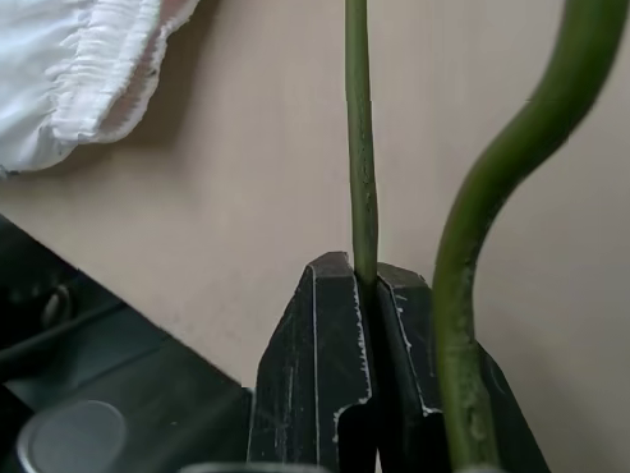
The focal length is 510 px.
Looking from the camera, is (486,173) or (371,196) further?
(371,196)

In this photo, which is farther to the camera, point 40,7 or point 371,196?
point 40,7

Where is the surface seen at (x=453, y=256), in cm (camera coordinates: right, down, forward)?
(1.6, 0.2, 5.7)

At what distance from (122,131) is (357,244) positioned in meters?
0.124

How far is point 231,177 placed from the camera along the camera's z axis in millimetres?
185

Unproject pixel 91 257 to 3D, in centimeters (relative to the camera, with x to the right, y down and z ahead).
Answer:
(-8.7, 0.8, 19.6)

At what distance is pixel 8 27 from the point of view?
187 mm

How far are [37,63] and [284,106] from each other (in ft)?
0.296

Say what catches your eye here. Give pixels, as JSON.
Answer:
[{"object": "wire", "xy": [355, 104]}]

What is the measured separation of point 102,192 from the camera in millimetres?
199

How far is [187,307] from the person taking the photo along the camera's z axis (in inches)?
7.23

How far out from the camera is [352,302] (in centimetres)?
7.1

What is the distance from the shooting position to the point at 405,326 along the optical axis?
0.067 meters

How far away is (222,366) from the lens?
17.5 cm

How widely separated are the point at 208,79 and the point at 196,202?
0.156ft

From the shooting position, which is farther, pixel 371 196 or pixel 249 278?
pixel 249 278

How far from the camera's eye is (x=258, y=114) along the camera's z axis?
18.6 centimetres

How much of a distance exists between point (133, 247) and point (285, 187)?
0.064 metres
